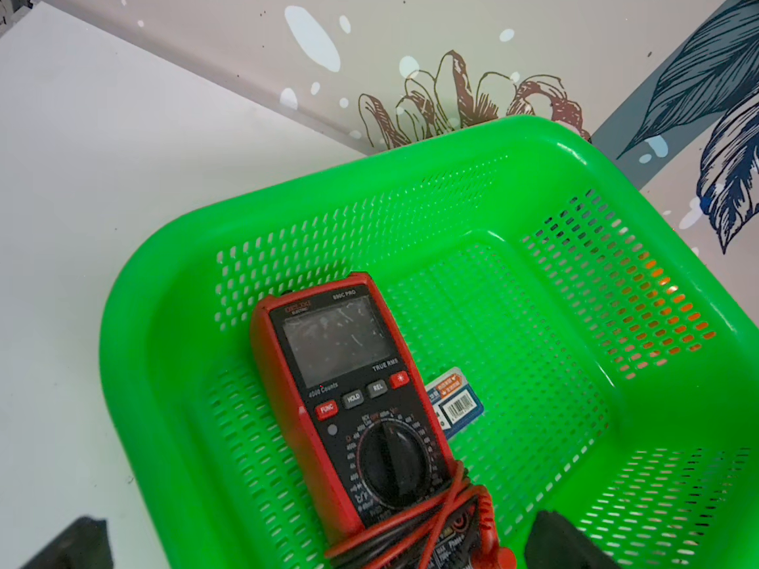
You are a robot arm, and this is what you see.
alignment move for the basket located at (291, 205) in cm? Roughly is fine. Count left and down as positive.
2, -2
Along the approach direction, how far must the gripper still advance to reach the basket located at (291, 205) in cm? Roughly is fine.
16
How far would the fingers have to move in a straight line to touch the red multimeter located at (352, 442) in cm? Roughly is fine.
13
